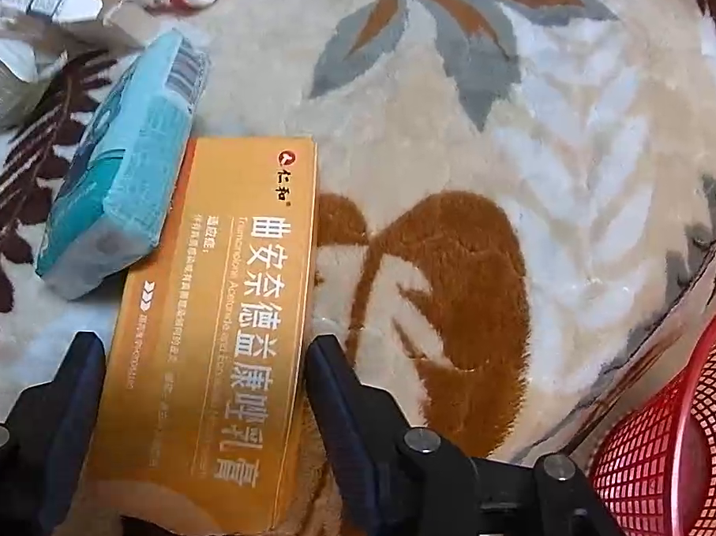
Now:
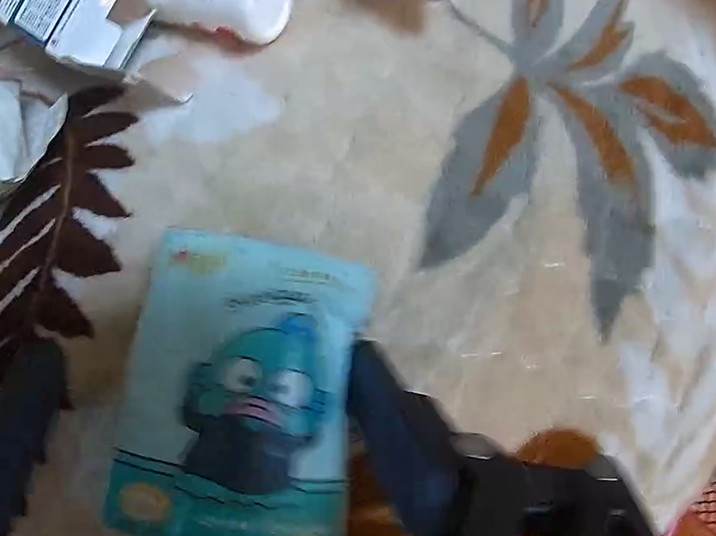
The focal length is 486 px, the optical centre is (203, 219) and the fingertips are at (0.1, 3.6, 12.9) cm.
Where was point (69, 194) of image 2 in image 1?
[67, 107]
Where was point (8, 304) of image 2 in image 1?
[19, 174]
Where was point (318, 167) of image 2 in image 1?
[237, 62]
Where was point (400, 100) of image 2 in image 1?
[298, 18]
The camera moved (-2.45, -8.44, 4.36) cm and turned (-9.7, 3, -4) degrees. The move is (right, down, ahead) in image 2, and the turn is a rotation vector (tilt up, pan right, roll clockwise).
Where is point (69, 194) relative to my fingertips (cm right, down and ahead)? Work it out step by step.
Same point in image 1: (67, 107)
Lens distortion: small
Corrected for the turn = (67, 107) rotated by (9.7, -3, 4) degrees = (42, 2)
Parallax in y = 2 - 194 = -192 px
Pixels from centre = 2 - 219 = -217 px
Depth = (focal length * move down - pixels from centre * move ahead) / parallax = (486 * (-8.44) - (-217) * 4.36) / (-192) = (-4101.84 - (-946.12)) / (-192) = -3155.72 / (-192) = 16.4 cm
Right of the camera: about -4.7 cm
Down from the camera: about -0.9 cm
From the fingertips = (right, down, depth) - fingertips = (-4.7, -0.9, 16.4) - (0.1, 3.6, 12.9) = (-4.8, -4.5, 3.5) cm
Between the fingers? no
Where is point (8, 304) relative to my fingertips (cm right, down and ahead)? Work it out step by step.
Same point in image 1: (19, 174)
Lens distortion: large, but it mostly cancels out here
Corrected for the turn = (19, 174) rotated by (9.7, -3, 4) degrees = (-11, 72)
Parallax in y = 72 - 304 = -232 px
Pixels from centre = 72 - 219 = -147 px
Depth = (focal length * move down - pixels from centre * move ahead) / parallax = (486 * (-8.44) - (-147) * 4.36) / (-232) = (-4101.84 - (-640.92)) / (-232) = -3460.92 / (-232) = 14.9 cm
Right of the camera: about -6.4 cm
Down from the camera: about 2.8 cm
From the fingertips = (right, down, depth) - fingertips = (-6.4, 2.8, 14.9) - (0.1, 3.6, 12.9) = (-6.5, -0.8, 2.0) cm
Between the fingers? no
